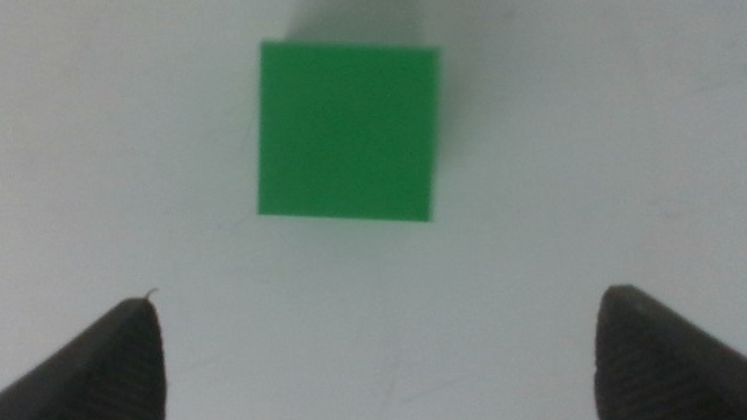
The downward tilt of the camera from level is 78 deg.
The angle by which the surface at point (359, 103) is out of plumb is 88 deg.
